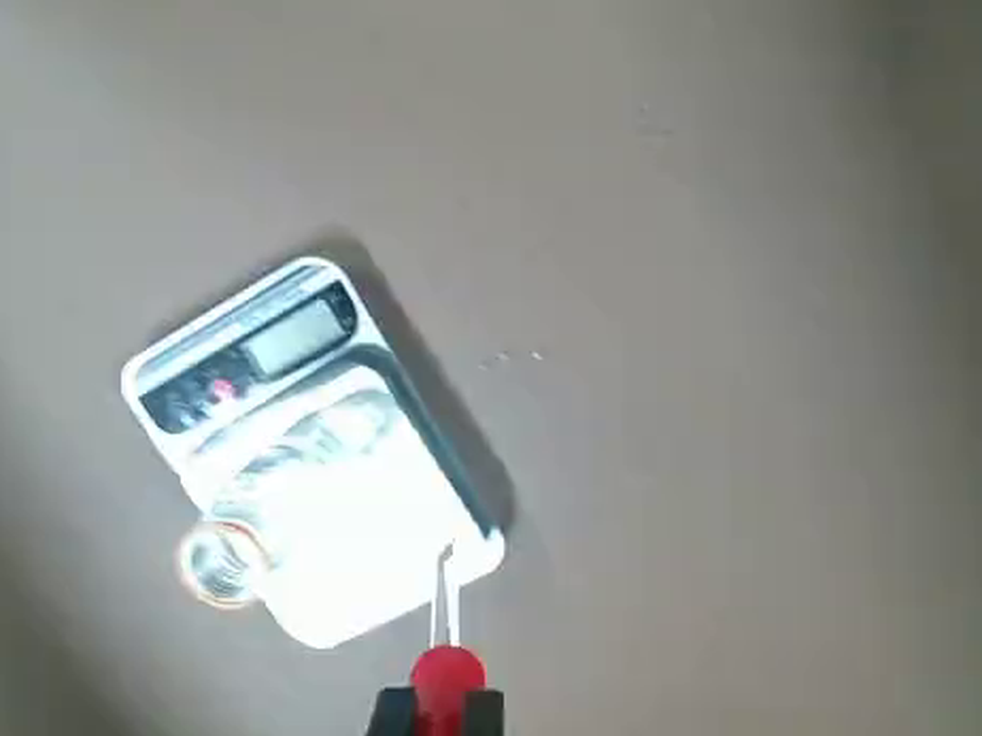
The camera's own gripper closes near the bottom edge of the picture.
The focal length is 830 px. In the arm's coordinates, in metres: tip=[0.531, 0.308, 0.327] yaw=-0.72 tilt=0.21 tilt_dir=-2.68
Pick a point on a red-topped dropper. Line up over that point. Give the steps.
Red-topped dropper: pixel (445, 681)
Going straight down, the gripper lands at: (521, 362)
Gap right in the picture ~ 0.000 m
Gap up in the picture ~ 0.006 m (measured parallel to the ground, though from here the point appears below the landing spot)
Picture right, in the arm's axes = (cos(yaw), sin(yaw)) = (cos(-0.72), sin(-0.72)) = (0.752, -0.659)
Picture up, in the arm's axes = (-sin(yaw), cos(yaw)) = (0.659, 0.752)
Move = gap right * picture right + gap up * picture up = 0.000 * (0.752, -0.659) + 0.006 * (0.659, 0.752) = (0.004, 0.005) m
Goal = tip + move = (0.531, 0.308) + (0.004, 0.005) = (0.535, 0.313) m
Length of the move = sqrt(0.004**2 + 0.005**2) = 0.006 m
Lined up before the move (within 0.02 m)? 0.006 < 0.02, so yes
